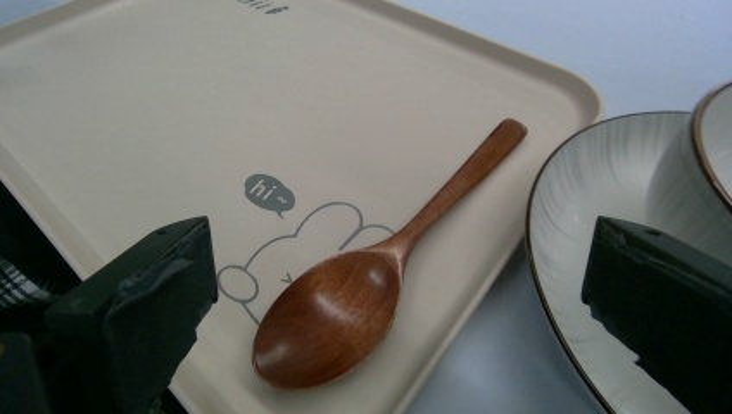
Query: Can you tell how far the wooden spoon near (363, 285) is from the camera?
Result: Estimated at 5.9 inches.
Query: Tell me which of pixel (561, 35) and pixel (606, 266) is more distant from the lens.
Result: Pixel (561, 35) is further away.
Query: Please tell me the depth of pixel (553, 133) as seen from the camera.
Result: Estimated at 8.6 inches.
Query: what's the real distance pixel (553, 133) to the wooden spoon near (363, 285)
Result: roughly 5.9 inches
